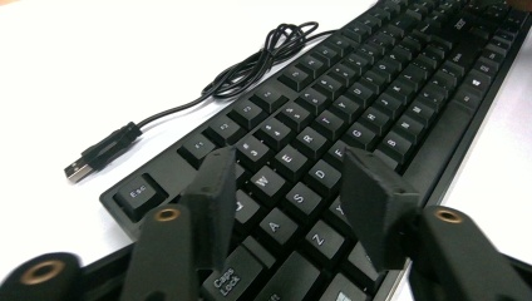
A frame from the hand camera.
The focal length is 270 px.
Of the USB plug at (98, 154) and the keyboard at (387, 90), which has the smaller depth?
The USB plug.
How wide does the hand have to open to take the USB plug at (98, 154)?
0.5 inches.
